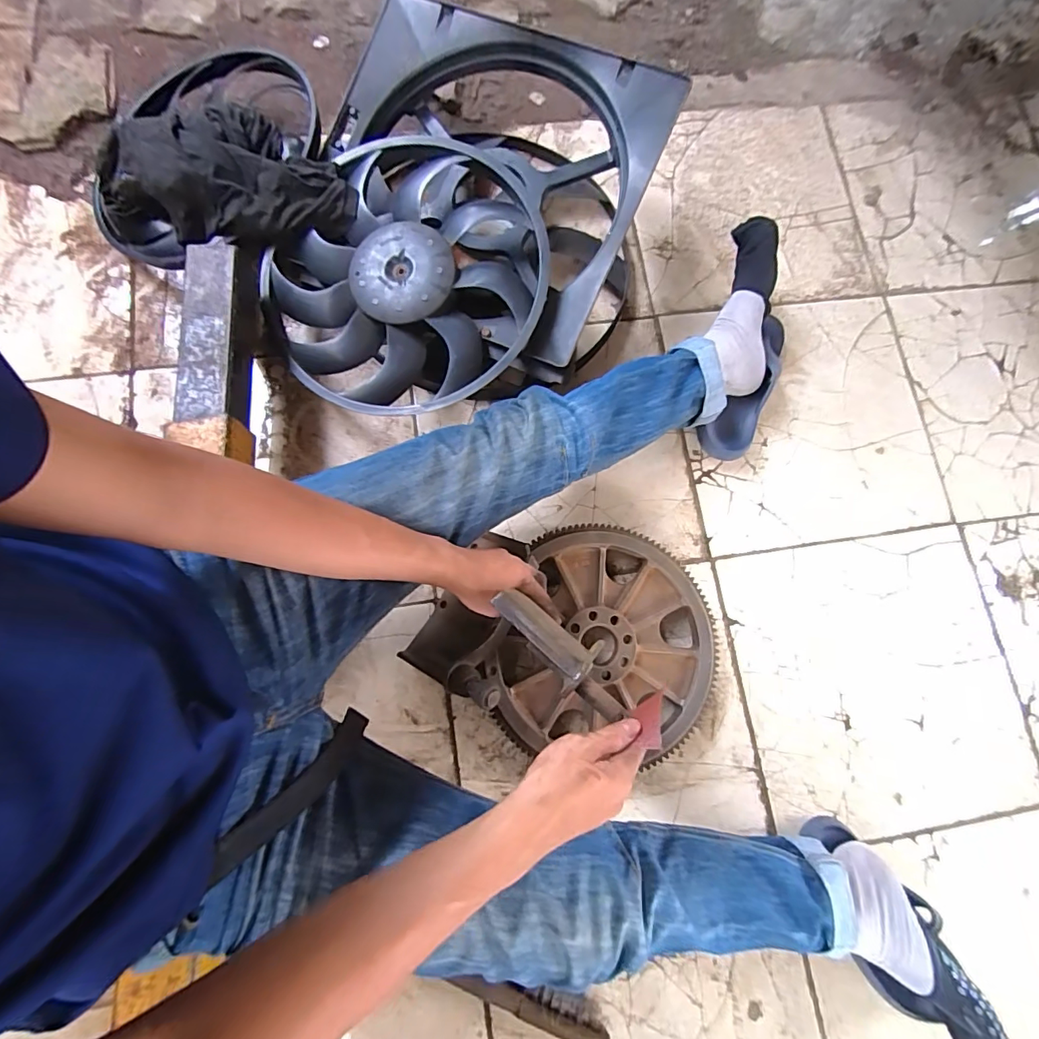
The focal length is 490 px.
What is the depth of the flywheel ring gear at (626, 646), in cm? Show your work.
Edges: (647, 538), (647, 767)
Real span ~ 31.8 cm
Apparent span = 767 - 538 = 229 px
Depth = focal length * real span / apparent span = 490 * 31.8 / 229 = 68.0 cm
